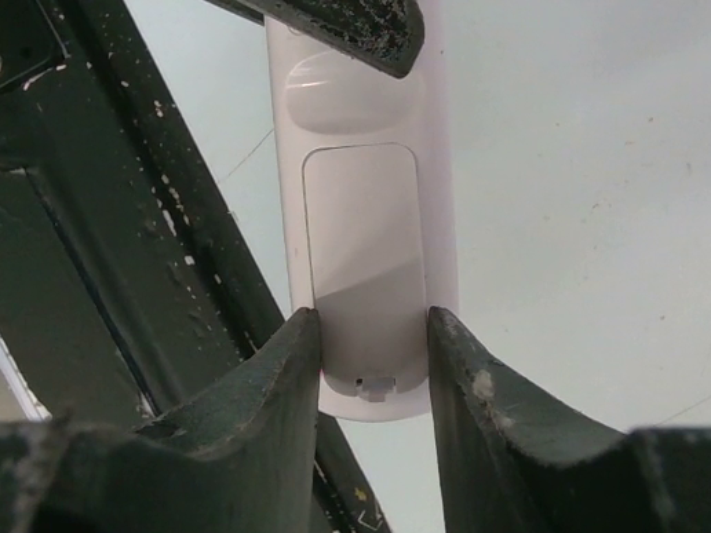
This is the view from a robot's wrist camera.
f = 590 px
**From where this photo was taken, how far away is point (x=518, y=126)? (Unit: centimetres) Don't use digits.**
thirty-three centimetres

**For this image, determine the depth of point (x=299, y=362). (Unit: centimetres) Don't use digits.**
ten centimetres

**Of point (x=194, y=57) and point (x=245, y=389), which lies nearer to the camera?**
point (x=245, y=389)

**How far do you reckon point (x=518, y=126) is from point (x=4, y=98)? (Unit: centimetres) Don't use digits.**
twenty-nine centimetres

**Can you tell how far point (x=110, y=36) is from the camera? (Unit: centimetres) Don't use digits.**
thirty-four centimetres

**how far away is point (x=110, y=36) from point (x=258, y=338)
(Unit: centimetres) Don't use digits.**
nineteen centimetres

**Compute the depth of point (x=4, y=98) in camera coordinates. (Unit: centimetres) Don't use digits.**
thirty-four centimetres

